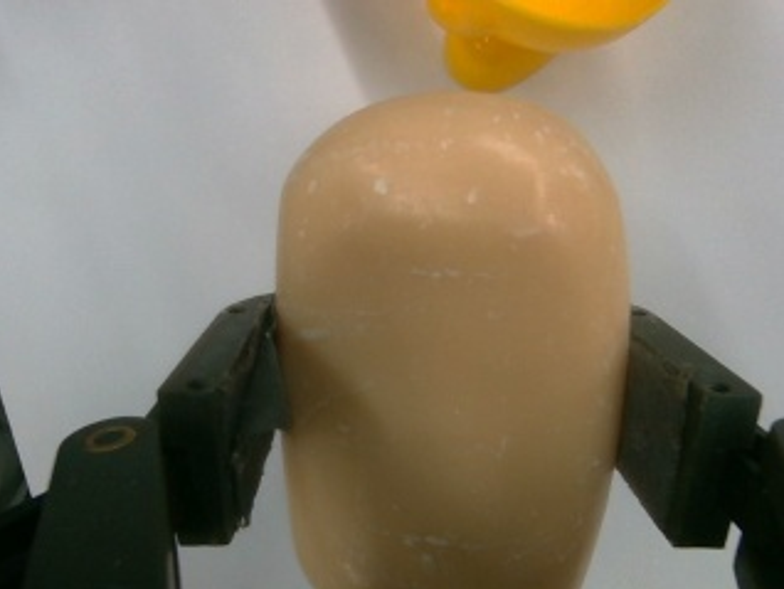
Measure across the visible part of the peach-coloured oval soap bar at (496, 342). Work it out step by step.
Physical size: about 5.3 cm
Endpoints: (279, 342), (624, 342)
Size in pixels = 624 - 279 = 345 px
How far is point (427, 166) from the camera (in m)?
0.07
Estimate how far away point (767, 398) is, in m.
0.15
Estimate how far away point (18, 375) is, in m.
0.17
